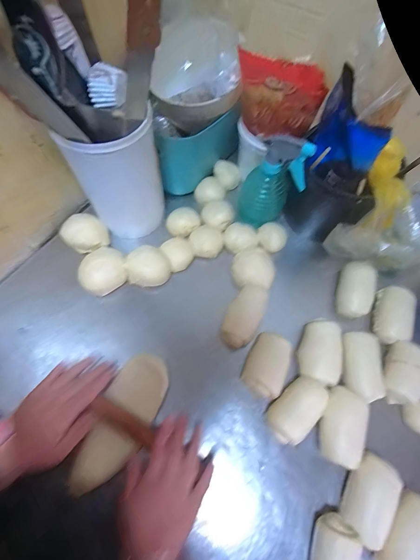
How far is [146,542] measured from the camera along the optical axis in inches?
11.65

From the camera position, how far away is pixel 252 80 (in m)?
0.382

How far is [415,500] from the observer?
357mm

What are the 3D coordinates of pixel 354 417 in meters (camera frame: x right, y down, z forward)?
(0.203, 0.194, 0.385)

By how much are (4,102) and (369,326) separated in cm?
60.1

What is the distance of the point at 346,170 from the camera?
0.403 meters

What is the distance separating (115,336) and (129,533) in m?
0.245

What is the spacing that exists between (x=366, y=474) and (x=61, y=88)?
0.564 metres

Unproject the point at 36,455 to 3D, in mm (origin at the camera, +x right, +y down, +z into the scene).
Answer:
(-207, 209, 326)

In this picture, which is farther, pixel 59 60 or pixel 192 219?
pixel 192 219

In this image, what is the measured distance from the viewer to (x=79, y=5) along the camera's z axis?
310 millimetres

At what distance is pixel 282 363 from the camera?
0.396 metres

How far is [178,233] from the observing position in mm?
505

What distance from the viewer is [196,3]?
46.2 cm

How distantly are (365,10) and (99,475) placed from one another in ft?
2.248

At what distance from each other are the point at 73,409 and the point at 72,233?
27.9 centimetres

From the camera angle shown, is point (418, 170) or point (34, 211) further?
point (418, 170)

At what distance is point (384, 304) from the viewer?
0.461 meters

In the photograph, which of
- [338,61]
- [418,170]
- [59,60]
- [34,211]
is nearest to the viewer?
[59,60]

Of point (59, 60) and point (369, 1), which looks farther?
point (369, 1)

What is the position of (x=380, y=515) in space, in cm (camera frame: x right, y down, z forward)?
(21.4, 29.5, 34.3)

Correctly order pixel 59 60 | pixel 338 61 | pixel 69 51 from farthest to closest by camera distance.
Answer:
pixel 338 61, pixel 69 51, pixel 59 60

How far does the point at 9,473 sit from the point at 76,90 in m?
0.454
